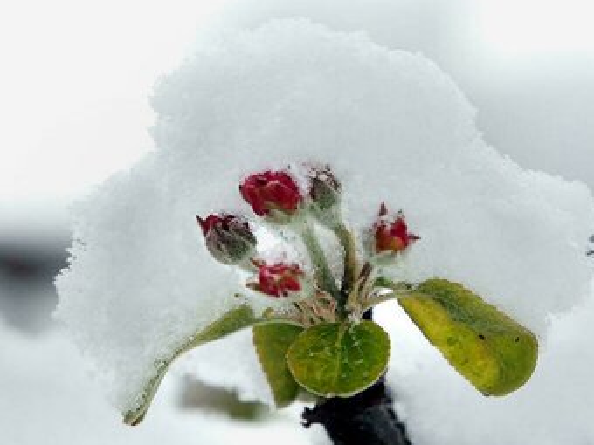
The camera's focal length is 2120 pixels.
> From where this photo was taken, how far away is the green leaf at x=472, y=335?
Roughly 349 mm from the viewpoint.
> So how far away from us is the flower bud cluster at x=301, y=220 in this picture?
Roughly 333 mm.
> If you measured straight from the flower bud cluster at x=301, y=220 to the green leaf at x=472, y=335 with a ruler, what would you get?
Around 37 mm, point to point.
